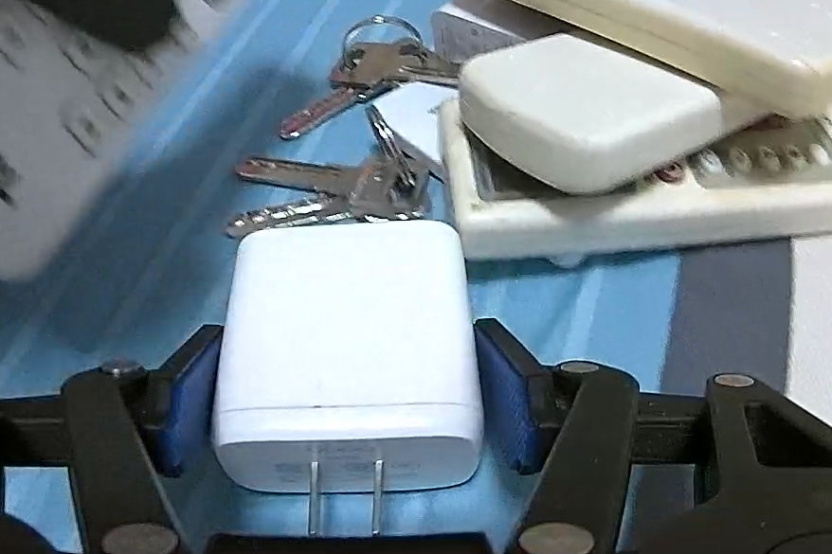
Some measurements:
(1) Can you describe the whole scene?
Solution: A black gripper with blue pads is positioned around a white power adapter with two metal prongs. Behind it, metal keys and a stack of off-white plastic objects lie on a striped, mostly blue surface. A blurry whitish object with dark markings is at the upper left.
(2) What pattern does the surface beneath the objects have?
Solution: It has stripes, mainly in shades of blue, with dark grey and white bands at the right.
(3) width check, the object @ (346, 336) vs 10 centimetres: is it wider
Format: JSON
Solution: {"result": false}
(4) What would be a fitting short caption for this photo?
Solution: Gripper around a white plug adapter
